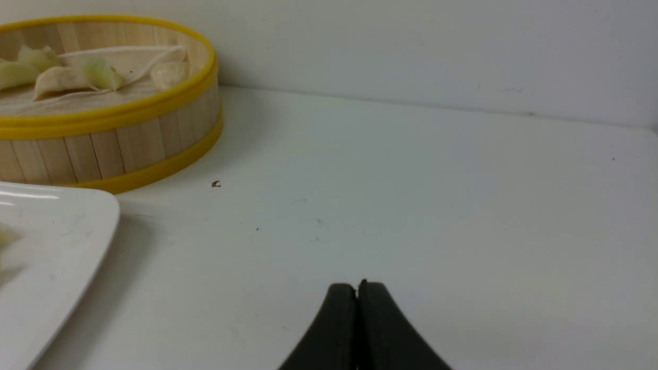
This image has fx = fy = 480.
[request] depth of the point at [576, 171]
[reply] Approx. 47 centimetres.
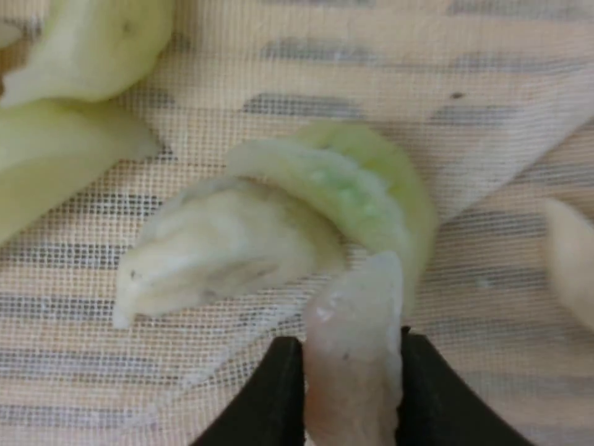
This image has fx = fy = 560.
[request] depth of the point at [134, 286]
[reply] Approx. 14 centimetres.
